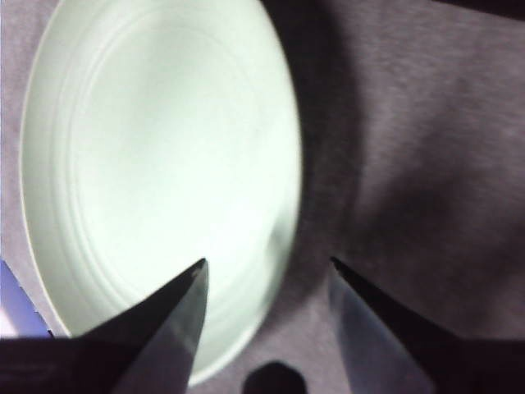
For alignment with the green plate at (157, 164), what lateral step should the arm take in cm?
5.9 cm left
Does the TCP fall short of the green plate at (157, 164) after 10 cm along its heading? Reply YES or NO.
NO
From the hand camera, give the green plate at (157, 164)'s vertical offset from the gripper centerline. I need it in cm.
1.7 cm up
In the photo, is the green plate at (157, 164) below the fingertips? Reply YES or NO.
NO
